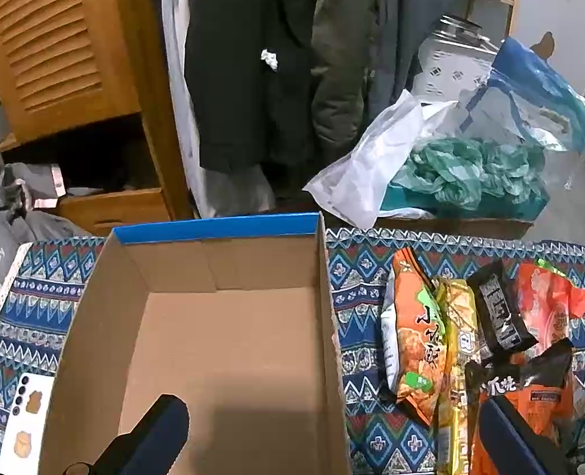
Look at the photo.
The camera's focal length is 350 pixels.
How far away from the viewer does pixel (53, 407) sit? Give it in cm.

Roughly 21.4 centimeters

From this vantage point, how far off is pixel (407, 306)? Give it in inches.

Roughly 12.0 inches

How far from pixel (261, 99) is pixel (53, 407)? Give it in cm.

Roughly 53.7 centimeters

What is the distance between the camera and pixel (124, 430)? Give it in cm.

Roughly 29.1 centimeters

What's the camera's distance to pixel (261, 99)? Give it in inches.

Roughly 22.7 inches

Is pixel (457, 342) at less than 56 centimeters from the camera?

Yep

